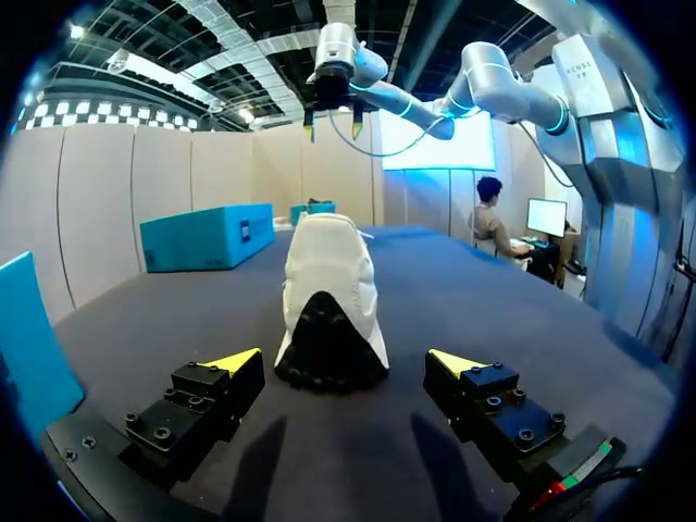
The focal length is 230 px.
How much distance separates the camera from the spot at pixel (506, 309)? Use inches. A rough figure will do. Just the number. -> 10
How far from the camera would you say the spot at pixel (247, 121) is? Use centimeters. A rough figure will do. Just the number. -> 479
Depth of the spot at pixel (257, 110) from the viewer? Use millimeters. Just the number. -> 4798
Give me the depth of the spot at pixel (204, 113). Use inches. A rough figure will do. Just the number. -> 168
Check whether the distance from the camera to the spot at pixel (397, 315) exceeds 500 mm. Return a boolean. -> False
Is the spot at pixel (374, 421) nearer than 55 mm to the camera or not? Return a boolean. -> False
